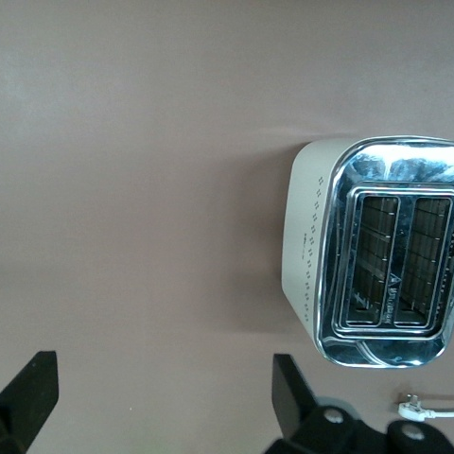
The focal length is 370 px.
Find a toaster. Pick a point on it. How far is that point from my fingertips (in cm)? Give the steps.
Where the fingertips would meet: pixel (168, 361), depth ≈ 16.4 cm
Toaster: pixel (382, 213), depth ≈ 37.1 cm
Ahead = object depth − fingertip depth = 37.1 − 16.4 = 20.7 cm
Right of the fingertips ≈ 20.4 cm
Down from the fingertips ≈ -7.5 cm
Distance = √(ahead² + right² + down²) = √(20.7² + 20.4² + (-7.5)²) = 30.0 cm
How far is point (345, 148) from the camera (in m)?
0.36
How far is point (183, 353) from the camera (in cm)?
59.3
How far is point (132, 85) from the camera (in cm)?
50.3
